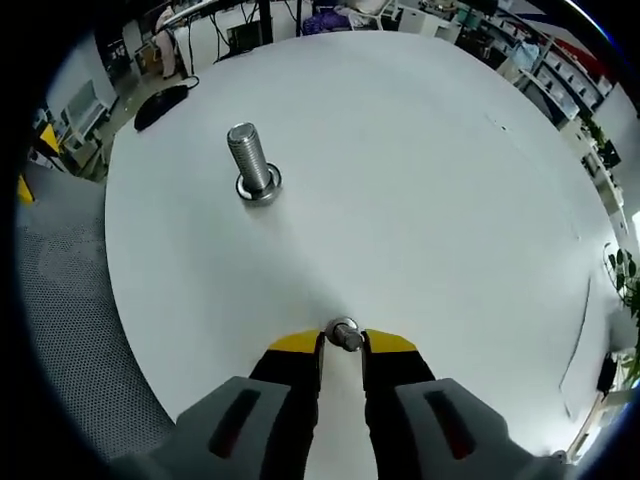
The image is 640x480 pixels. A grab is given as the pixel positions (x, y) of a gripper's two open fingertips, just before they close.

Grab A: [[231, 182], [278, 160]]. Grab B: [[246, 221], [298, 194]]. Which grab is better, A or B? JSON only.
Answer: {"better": "A", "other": "misses"}

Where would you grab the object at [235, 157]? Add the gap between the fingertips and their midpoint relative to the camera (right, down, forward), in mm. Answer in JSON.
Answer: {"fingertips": [[218, 176], [285, 148]], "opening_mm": 50, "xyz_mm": [-56, -52, 128]}

